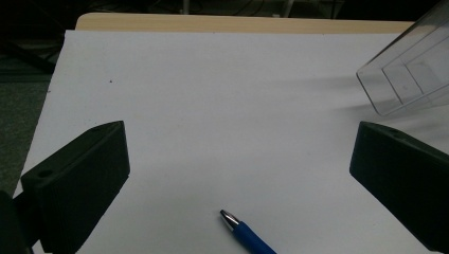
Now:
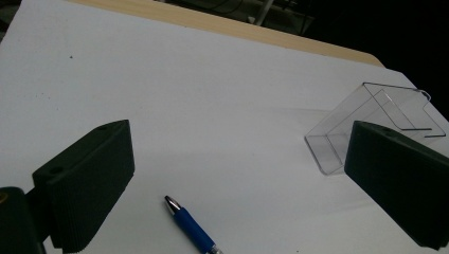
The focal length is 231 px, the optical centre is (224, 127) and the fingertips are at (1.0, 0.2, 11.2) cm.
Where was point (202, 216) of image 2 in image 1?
[263, 230]
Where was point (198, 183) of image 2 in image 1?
[253, 192]
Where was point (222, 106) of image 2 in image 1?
[265, 105]
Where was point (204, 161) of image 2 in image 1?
[256, 167]
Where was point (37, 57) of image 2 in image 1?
[81, 87]
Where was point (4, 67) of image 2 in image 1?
[56, 100]
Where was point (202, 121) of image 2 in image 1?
[246, 124]
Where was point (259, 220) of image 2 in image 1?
[330, 229]
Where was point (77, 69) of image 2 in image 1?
[117, 91]
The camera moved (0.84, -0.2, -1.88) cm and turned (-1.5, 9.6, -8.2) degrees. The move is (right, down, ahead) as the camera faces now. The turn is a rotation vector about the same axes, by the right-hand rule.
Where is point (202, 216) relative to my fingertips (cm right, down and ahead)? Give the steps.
Same point in image 1: (263, 230)
Lens distortion: small
With the camera's turn undone = (263, 230) rotated by (1.5, -9.6, 8.2) degrees = (210, 224)
Parallax in x = 210 - 202 = 8 px, too small to triangulate
Depth ≈ 20.3 cm
Right of the camera = (x - centre x) * depth / focal length = (202 - 224) * 20.3 / 231 = -1.9 cm
Down from the camera = (y - centre y) * depth / focal length = (216 - 127) * 20.3 / 231 = 7.8 cm
Offset = (right, down, depth) - fingertips = (-1.9, 7.8, 20.3) - (1.0, 0.2, 11.2) = (-2.9, 7.6, 9.1) cm
Would the fingertips close on that exact spot? no
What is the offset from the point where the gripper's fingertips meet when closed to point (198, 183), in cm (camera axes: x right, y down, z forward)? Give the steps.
Same point in image 1: (253, 192)
Lens distortion: small
With the camera's turn undone = (253, 192) rotated by (1.5, -9.6, 8.2) degrees = (205, 186)
Parallax in x = 205 - 198 = 7 px, too small to triangulate
Depth ≈ 22.0 cm
Right of the camera = (x - centre x) * depth / focal length = (198 - 224) * 22.0 / 231 = -2.5 cm
Down from the camera = (y - centre y) * depth / focal length = (183 - 127) * 22.0 / 231 = 5.3 cm
Offset = (right, down, depth) - fingertips = (-2.5, 5.3, 22.0) - (1.0, 0.2, 11.2) = (-3.5, 5.1, 10.8) cm
Would the fingertips close on that exact spot? no
